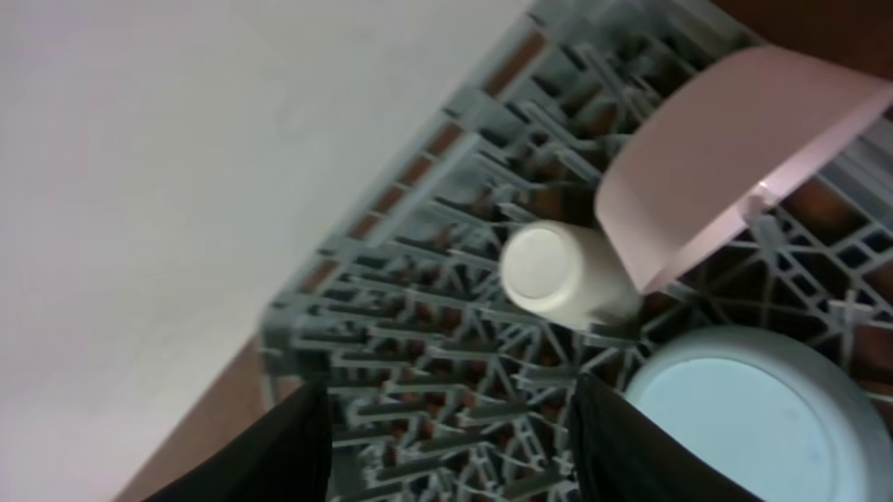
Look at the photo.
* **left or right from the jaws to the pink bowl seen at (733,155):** right
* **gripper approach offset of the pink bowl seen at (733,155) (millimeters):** 82
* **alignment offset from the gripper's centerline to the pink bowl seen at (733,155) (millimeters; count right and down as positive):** 99, -36
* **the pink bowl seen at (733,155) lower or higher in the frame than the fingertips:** higher
